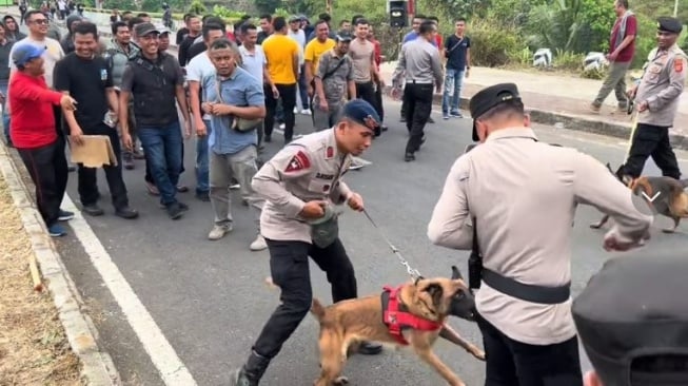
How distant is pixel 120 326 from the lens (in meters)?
4.49

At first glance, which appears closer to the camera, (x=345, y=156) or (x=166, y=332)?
(x=345, y=156)

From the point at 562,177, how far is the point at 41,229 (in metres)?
4.88

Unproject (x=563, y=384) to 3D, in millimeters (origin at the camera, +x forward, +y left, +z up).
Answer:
(2484, -813, -710)

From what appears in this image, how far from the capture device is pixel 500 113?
2.47 metres

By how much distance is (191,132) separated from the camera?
746cm

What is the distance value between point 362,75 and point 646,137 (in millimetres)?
4048

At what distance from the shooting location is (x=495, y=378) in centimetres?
277

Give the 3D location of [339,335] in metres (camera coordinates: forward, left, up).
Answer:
(3.50, 0.02, -0.75)

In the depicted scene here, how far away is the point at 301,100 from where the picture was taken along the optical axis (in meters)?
12.1

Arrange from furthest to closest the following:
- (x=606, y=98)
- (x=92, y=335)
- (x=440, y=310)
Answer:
(x=606, y=98), (x=92, y=335), (x=440, y=310)

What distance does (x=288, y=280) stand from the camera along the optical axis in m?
3.51

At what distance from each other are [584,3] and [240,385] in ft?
52.8

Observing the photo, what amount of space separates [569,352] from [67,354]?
2812mm

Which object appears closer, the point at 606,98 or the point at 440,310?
the point at 440,310

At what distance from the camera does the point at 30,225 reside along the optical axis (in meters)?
5.89

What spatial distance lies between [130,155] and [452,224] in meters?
6.69

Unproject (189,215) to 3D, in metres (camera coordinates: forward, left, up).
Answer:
(6.80, 1.57, -0.23)

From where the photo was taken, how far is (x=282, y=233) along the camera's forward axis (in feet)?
11.7

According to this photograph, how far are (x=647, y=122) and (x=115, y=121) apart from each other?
513cm

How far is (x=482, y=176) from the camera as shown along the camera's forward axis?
2.43 metres

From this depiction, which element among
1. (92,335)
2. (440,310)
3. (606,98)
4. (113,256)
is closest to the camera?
(440,310)

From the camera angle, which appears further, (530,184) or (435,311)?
(435,311)
